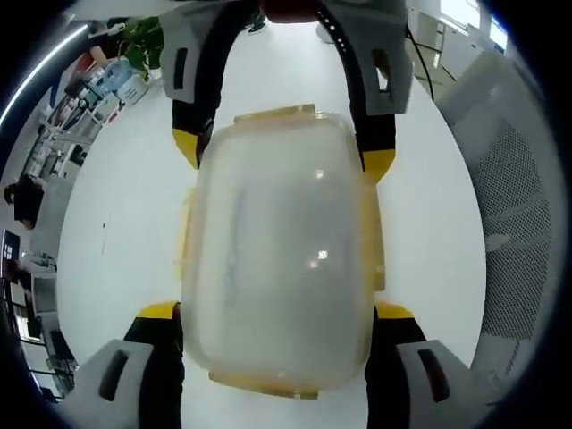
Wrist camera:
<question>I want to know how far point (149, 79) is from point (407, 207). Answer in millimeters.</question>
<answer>916 millimetres.</answer>
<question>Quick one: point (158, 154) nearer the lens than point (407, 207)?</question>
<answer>No.</answer>
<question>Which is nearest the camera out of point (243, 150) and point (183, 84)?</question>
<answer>Point (183, 84).</answer>
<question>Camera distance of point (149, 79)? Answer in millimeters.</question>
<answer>470 millimetres.</answer>
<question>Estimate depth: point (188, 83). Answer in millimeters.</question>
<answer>77 millimetres.</answer>
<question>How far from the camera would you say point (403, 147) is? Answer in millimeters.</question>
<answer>168 millimetres.</answer>
